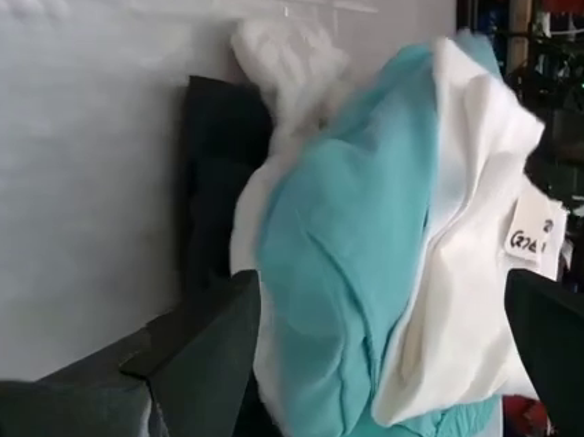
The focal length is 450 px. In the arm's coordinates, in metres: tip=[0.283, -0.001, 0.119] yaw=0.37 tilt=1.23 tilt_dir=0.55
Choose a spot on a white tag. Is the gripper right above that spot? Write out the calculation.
White tag: pixel (531, 228)
Going straight down, the gripper lands at: (35, 249)
Gap right in the picture ≈ 0.185 m
Gap up in the picture ≈ -0.018 m (measured in the arm's xy plane; from this camera angle, the point appears above the landing spot)
Picture right, in the arm's axes = (cos(yaw), sin(yaw)) = (cos(0.37), sin(0.37)) = (0.932, 0.362)
Picture up, in the arm's axes = (-sin(yaw), cos(yaw)) = (-0.362, 0.932)
Move = gap right * picture right + gap up * picture up = 0.185 * (0.932, 0.362) + (-0.018) * (-0.362, 0.932) = (0.179, 0.050) m
New position = tip + move = (0.283, -0.001) + (0.179, 0.050) = (0.462, 0.049) m
Length of the move = sqrt(0.179^2 + 0.050^2) = 0.186 m
Lined up (within 0.02 m)? 0.186 >= 0.02, so no
